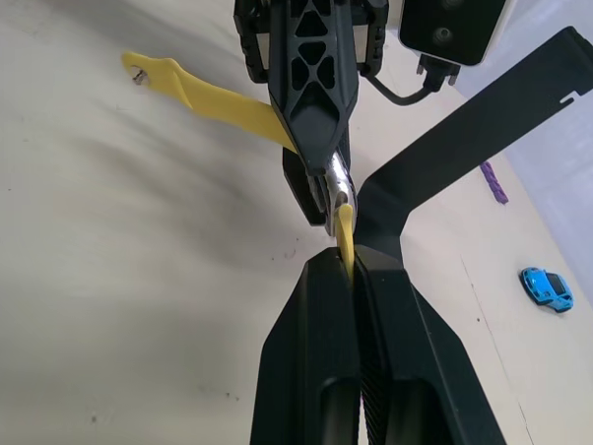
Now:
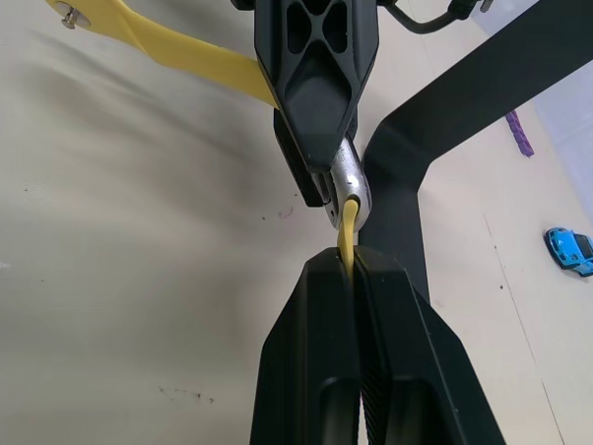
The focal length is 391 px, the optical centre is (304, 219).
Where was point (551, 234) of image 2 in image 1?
[525, 274]
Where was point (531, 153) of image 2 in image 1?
[506, 200]
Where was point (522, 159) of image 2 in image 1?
[497, 207]
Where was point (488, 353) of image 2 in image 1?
hidden
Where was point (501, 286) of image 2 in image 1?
[478, 319]
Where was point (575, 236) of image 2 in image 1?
[547, 275]
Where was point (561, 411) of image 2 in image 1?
[538, 431]
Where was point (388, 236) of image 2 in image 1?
hidden
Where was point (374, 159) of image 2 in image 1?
[362, 210]
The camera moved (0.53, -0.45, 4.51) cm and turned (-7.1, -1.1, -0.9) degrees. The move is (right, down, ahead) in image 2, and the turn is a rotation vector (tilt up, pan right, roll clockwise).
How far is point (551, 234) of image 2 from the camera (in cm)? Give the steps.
In image 1: (525, 274)
Lens distortion: small
Without the rotation = (525, 274) rotated by (7.1, 1.1, 0.9) degrees = (532, 229)
Disparity in x = 532 − 551 = -19 px
Pixels from centre = 532 − 304 = 228 px
Depth = (focal length × move right − pixels from centre × move ahead) ÷ disparity = (391 × 0.53 − 228 × 4.51) ÷ (-19) = (207.23 − 1028.28) ÷ (-19) = -821.05 ÷ (-19) = 43.2 cm
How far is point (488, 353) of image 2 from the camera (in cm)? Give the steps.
In image 1: hidden, so can't triangulate
Depth by eye ≈ 24.7 cm
